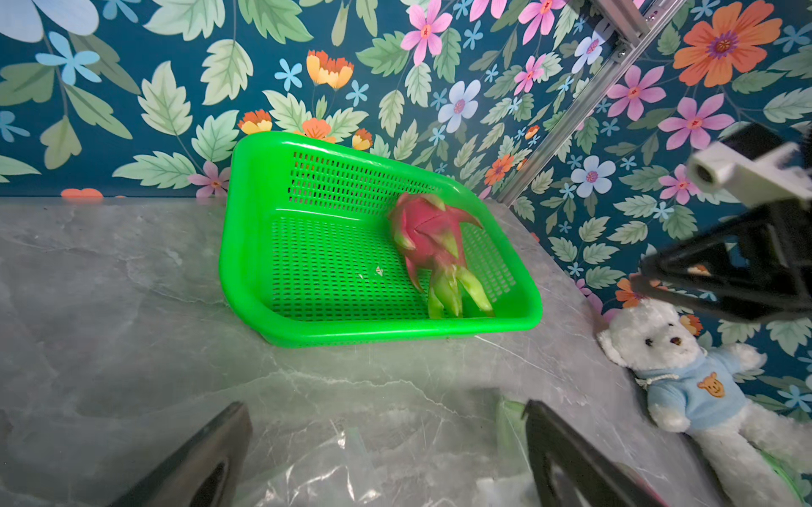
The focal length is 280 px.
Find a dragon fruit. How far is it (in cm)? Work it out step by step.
Position in the image: (426, 235)
Endpoints: (431, 194), (447, 310)
Size in pixels = sqrt((447 - 431)^2 + (310 - 194)^2) = 117 px
Physical size ≈ 15.4 cm
Distance from the camera = focal length * physical size / size in pixels = 280 * 15.4 / 117 = 36.9 cm
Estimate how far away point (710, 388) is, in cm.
46.7
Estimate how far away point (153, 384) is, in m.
0.231
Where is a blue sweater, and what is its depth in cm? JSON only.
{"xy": [706, 395], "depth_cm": 46.5}
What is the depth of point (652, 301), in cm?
54.9
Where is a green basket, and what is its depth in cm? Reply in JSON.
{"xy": [317, 286], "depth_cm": 35.5}
